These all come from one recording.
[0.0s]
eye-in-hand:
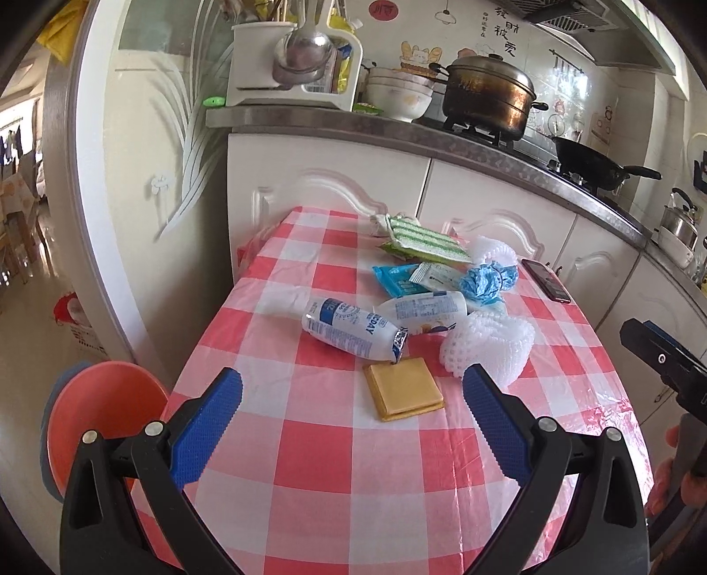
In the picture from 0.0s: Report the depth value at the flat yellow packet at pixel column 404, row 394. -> ~8.8in
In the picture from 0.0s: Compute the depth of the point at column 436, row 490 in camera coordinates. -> ~6.4in
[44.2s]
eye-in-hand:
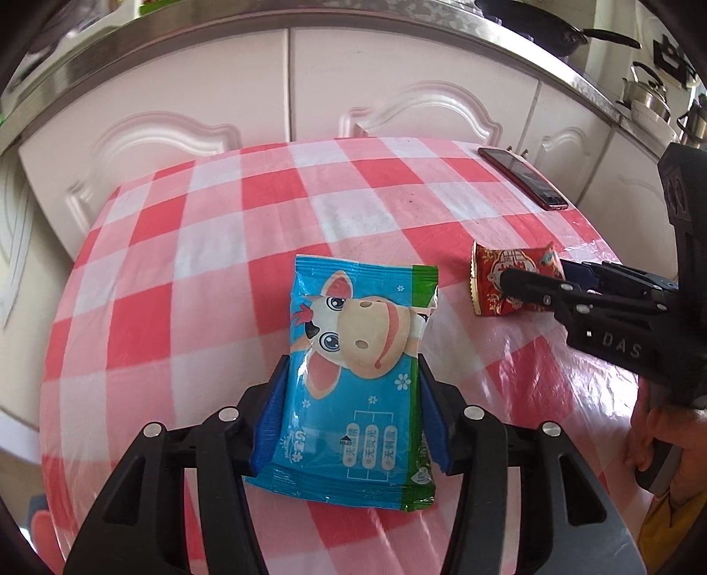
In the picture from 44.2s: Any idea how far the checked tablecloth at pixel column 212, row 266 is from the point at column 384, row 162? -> ~7.9in
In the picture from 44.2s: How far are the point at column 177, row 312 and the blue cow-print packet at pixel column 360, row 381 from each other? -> ~4.7in
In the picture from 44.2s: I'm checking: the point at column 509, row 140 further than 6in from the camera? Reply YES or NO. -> YES
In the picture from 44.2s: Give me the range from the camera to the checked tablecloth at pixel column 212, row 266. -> ~6.5in
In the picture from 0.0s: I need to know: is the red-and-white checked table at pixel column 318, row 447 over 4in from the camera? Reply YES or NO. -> YES
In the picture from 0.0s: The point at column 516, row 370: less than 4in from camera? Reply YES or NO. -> NO
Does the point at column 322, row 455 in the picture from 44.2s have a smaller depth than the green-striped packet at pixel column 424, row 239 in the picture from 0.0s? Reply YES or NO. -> YES
